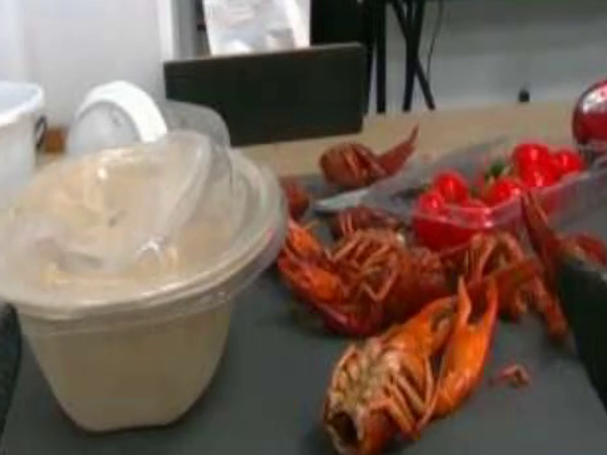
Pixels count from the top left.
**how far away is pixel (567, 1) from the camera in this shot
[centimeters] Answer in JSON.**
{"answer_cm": 272.2}

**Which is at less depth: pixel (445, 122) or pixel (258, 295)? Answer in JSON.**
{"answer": "pixel (258, 295)"}

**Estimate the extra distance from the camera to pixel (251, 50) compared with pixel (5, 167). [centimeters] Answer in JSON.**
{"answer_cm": 40.3}

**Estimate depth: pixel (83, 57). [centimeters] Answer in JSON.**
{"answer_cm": 73.7}

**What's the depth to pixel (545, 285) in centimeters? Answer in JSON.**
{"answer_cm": 36.4}

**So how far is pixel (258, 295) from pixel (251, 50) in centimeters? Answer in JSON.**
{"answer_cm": 41.4}

